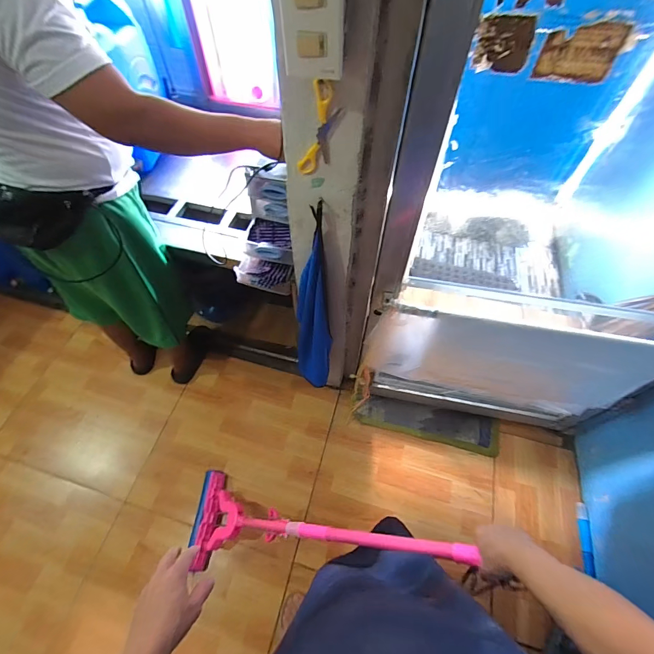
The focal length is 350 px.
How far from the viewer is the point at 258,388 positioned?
1.502 metres

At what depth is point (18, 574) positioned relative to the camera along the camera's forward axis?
1196 millimetres

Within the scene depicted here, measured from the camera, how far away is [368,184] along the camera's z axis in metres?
0.675

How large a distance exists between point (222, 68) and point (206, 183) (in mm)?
537

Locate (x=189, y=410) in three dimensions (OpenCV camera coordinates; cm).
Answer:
(-56.4, 34.0, 145.9)

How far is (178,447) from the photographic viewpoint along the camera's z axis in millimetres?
1369

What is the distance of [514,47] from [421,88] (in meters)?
0.115

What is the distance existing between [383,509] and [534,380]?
0.668m

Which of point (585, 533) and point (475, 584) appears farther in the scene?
point (585, 533)

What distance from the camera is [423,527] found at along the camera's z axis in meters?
1.245

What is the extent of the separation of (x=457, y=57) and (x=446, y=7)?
2.16 inches

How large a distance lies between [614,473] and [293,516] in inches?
42.59

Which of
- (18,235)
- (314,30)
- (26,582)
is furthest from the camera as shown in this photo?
(26,582)

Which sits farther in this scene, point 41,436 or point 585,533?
point 41,436

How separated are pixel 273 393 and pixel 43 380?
1059mm

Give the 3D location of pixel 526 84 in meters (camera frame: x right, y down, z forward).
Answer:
(0.266, -0.324, 0.461)

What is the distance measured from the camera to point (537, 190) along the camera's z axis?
593mm

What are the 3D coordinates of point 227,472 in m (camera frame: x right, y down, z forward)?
(-0.372, 0.539, 1.346)

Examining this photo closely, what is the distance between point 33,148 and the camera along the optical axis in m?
0.661

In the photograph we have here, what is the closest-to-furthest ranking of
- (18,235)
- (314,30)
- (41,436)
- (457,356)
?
(314,30) → (18,235) → (457,356) → (41,436)

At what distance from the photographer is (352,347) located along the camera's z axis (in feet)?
4.283

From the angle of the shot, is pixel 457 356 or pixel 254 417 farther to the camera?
pixel 254 417

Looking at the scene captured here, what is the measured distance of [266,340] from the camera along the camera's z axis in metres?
1.658
